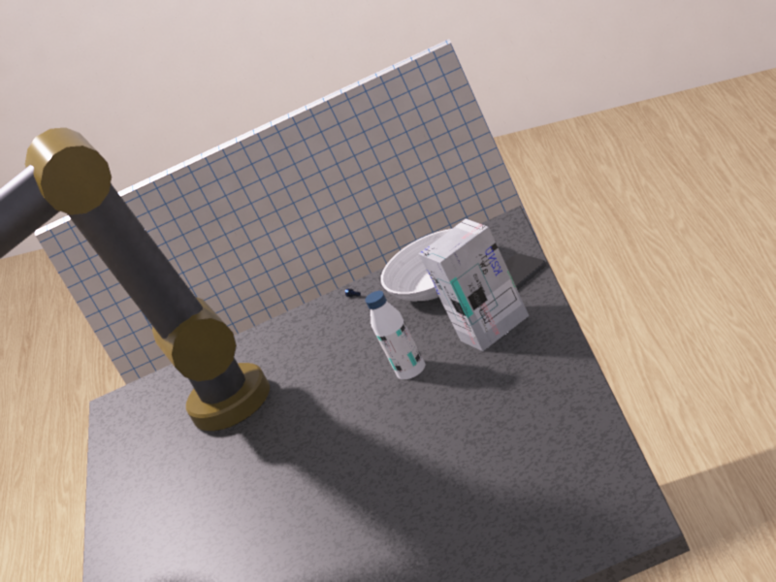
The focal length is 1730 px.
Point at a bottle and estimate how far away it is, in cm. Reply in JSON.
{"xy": [394, 337], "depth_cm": 259.1}
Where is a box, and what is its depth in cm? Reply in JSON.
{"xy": [473, 284], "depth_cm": 256.7}
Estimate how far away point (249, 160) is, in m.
3.171
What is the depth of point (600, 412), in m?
2.352
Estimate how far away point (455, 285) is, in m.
2.550
